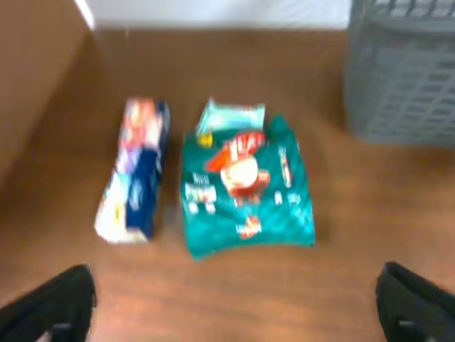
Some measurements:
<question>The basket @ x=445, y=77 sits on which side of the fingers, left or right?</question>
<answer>Right, as far as I can tell.</answer>
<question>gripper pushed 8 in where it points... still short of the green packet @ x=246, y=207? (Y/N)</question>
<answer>Y</answer>
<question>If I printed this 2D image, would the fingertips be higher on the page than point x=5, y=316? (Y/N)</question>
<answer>Y.</answer>
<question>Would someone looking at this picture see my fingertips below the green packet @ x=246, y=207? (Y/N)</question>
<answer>Y.</answer>
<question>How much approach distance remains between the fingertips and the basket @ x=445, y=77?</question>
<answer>Approximately 13 in.</answer>
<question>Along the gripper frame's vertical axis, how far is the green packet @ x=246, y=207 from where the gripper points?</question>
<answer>You'd move 7 in down.</answer>
